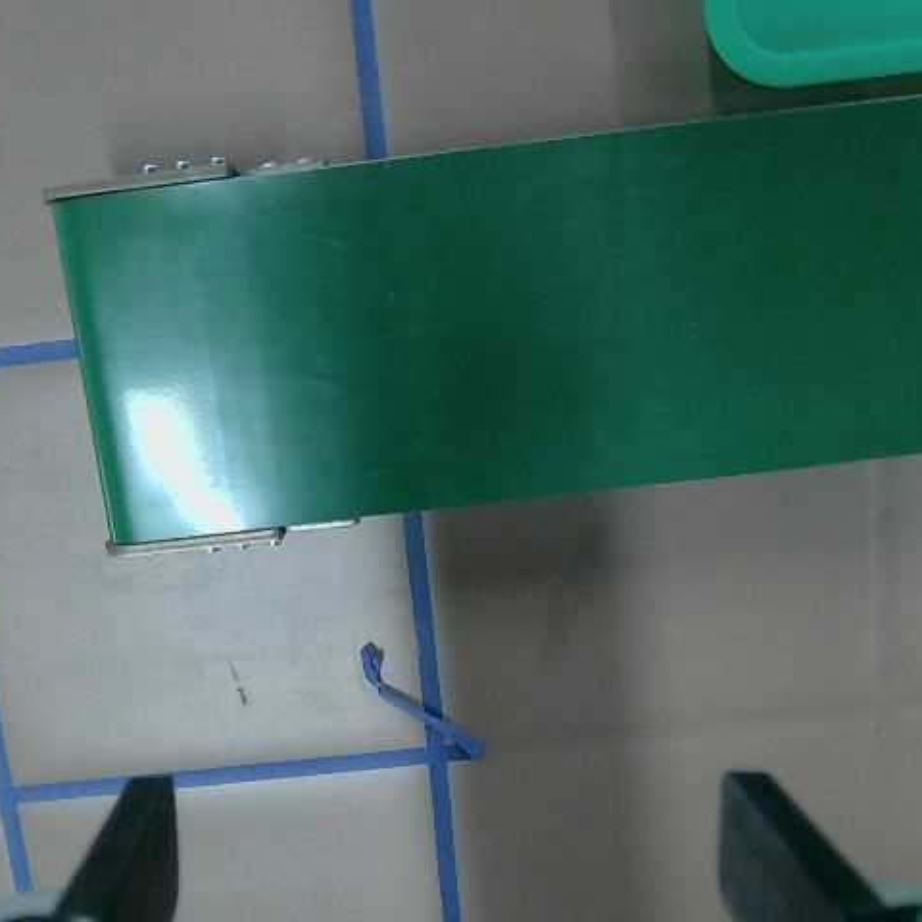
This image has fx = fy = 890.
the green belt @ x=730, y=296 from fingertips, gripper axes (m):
right 0.133, up 0.105 and forward 0.223
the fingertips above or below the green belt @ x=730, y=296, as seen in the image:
below
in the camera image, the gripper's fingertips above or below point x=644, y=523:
below
